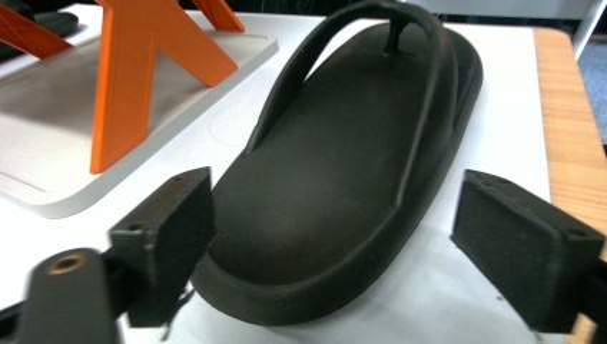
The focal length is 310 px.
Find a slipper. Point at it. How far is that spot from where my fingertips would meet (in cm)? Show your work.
Where the fingertips would meet: at (327, 189), depth: about 11.2 cm
Slipper: at (325, 189), depth: about 14.2 cm
Forward = object depth - fingertip depth = 14.2 - 11.2 = 3.0 cm
Right of the fingertips: about 0.2 cm
Down from the fingertips: about 0.2 cm
Total distance = sqrt(forward^2 + right^2 + down^2) = sqrt(3.0^2 + 0.2^2 + 0.2^2) = 3.0 cm
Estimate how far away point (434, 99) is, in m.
0.144
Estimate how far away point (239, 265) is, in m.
0.115
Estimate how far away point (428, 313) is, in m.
0.119
